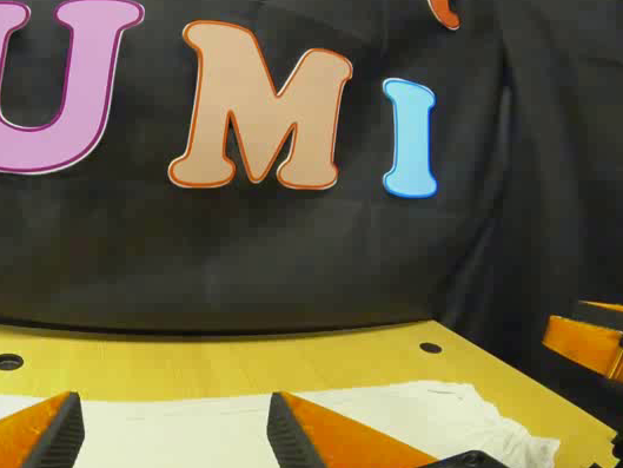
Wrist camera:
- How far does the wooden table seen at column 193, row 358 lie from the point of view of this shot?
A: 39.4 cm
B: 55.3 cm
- B
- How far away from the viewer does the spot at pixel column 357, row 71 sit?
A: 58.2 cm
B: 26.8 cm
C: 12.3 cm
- A
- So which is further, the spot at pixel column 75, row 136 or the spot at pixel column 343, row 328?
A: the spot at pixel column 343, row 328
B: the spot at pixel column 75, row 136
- A
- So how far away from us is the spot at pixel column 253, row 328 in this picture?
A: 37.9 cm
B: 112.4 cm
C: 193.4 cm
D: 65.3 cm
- D
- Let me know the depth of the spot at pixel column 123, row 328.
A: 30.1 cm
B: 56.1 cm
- B
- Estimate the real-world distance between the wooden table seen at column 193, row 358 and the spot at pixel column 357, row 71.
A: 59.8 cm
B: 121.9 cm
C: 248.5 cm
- A
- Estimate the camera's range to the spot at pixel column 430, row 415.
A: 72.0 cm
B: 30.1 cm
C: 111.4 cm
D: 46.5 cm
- D
